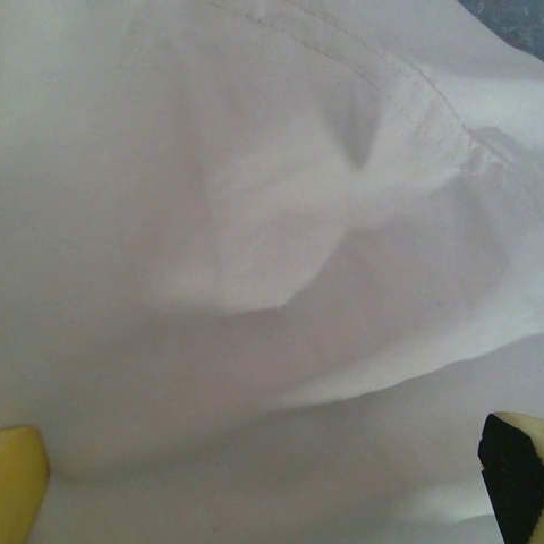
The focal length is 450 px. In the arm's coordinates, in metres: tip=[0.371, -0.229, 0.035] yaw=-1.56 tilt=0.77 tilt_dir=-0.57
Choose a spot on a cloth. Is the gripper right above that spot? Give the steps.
Cloth: at (252, 248)
Where the gripper would land: (229, 427)
Error right in the picture ≈ 0.006 m
Error up in the picture ≈ 0.045 m
Picture right, in the arm's axes = (cos(yaw), sin(yaw)) = (cos(-1.56), sin(-1.56)) = (0.011, -1.000)
Picture up, in the arm's axes = (-sin(yaw), cos(yaw)) = (1.000, 0.011)
Move = error right · picture right + error up · picture up = 0.006 · (0.011, -1.000) + 0.045 · (1.000, 0.011) = (0.045, -0.006) m
New position = tip + move = (0.371, -0.229) + (0.045, -0.006) = (0.416, -0.235) m
Length of the move = √(0.045² + (-0.006)²) = 0.045 m
Lined up (within 0.02 m)? 0.045 ≥ 0.02, so no
